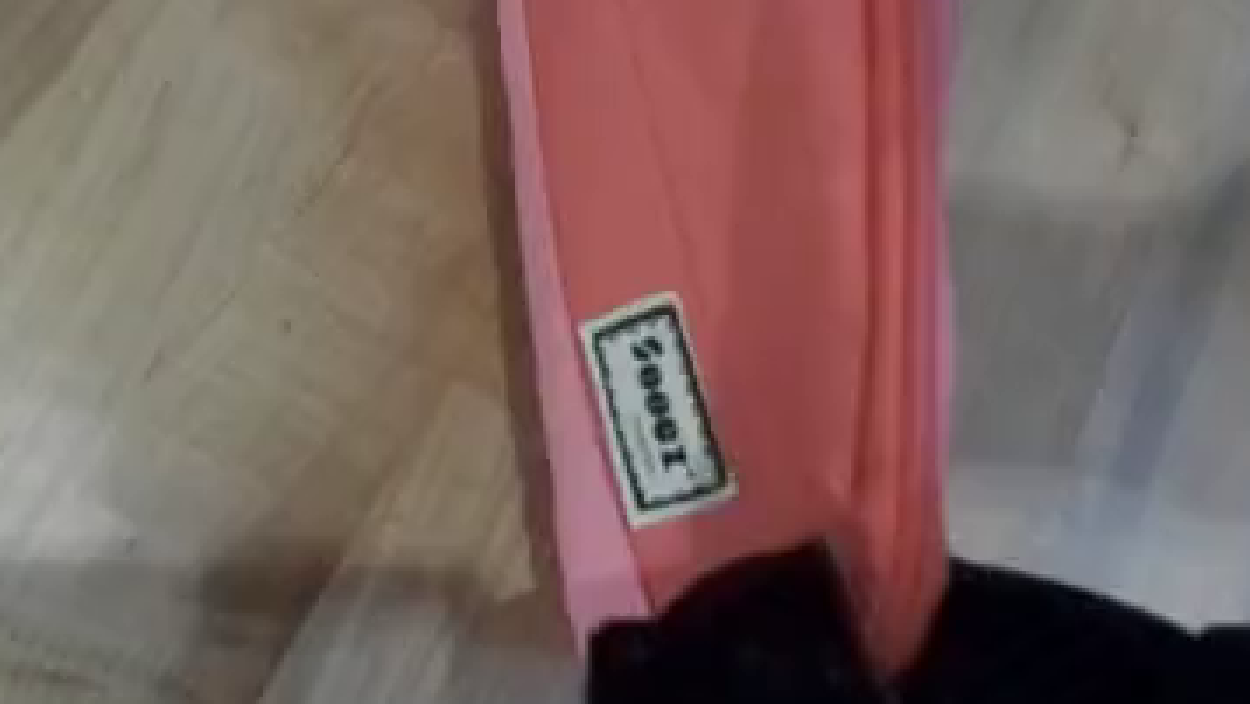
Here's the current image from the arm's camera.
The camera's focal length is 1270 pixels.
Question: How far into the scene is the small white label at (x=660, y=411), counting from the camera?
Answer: Roughly 21.5 cm.

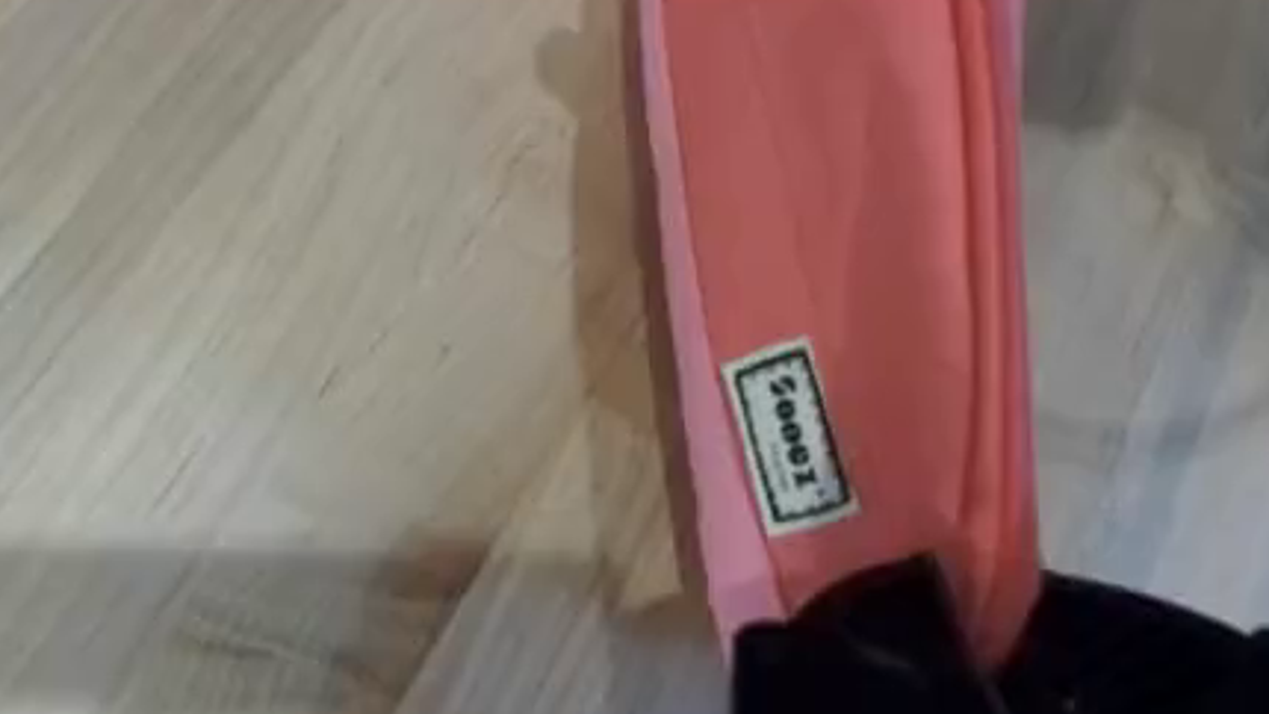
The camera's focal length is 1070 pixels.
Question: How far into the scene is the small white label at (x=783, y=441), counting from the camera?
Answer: Roughly 19.5 cm.

